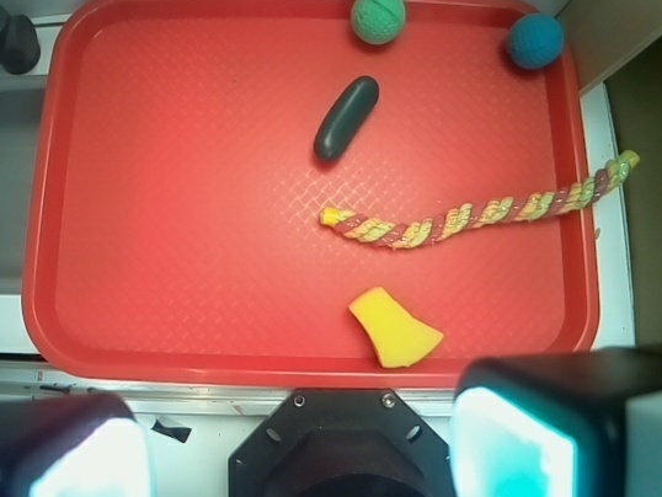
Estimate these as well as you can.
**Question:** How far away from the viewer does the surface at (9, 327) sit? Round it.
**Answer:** Somewhere near 28 cm.

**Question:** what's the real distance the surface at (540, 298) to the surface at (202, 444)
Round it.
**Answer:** My estimate is 27 cm.

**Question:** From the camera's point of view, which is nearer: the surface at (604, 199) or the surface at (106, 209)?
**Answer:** Going with the surface at (106, 209).

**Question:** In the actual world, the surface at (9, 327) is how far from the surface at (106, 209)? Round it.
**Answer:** About 12 cm.

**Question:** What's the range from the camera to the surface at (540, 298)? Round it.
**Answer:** The camera is 31 cm from the surface at (540, 298).

